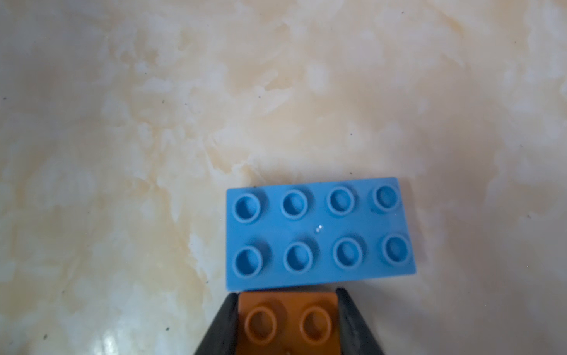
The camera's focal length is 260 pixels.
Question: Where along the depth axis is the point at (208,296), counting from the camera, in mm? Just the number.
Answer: 104

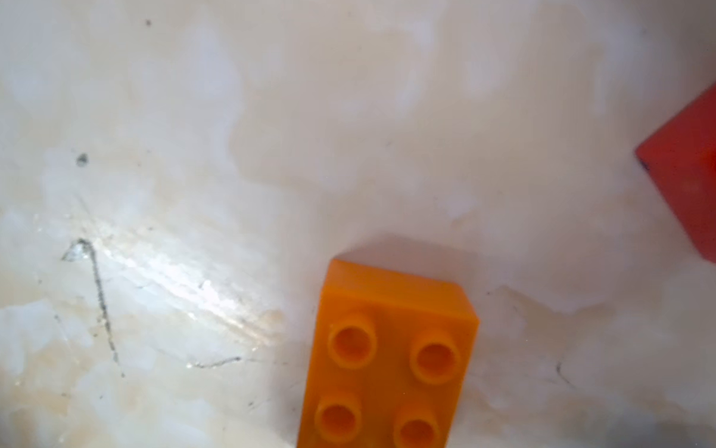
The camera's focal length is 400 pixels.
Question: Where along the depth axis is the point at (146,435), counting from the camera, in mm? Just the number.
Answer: 107

